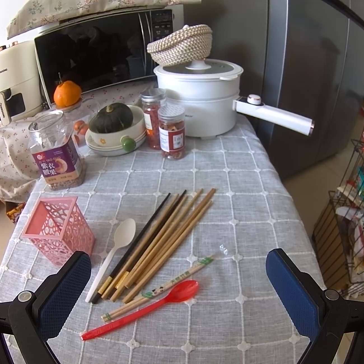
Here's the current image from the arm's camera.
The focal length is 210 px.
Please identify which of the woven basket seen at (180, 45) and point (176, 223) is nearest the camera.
In the comparison between the woven basket seen at (180, 45) and point (176, 223), the closer to the camera is point (176, 223).

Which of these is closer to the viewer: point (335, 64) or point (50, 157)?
Out of point (335, 64) and point (50, 157), closest to the camera is point (50, 157).

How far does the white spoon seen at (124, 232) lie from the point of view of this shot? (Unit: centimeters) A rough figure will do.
The photo places the white spoon seen at (124, 232) at a depth of 34 cm.

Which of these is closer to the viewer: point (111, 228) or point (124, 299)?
Of point (111, 228) and point (124, 299), the lower depth value goes to point (124, 299).

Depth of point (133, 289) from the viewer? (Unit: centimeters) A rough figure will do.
Measured from the camera, point (133, 289) is 27 cm away.

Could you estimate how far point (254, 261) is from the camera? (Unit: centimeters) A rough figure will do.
The z-distance from the camera to point (254, 261) is 30 cm.

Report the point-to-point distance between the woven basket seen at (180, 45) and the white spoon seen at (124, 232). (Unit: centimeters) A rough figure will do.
The real-world distance between the woven basket seen at (180, 45) and the white spoon seen at (124, 232) is approximately 43 cm.

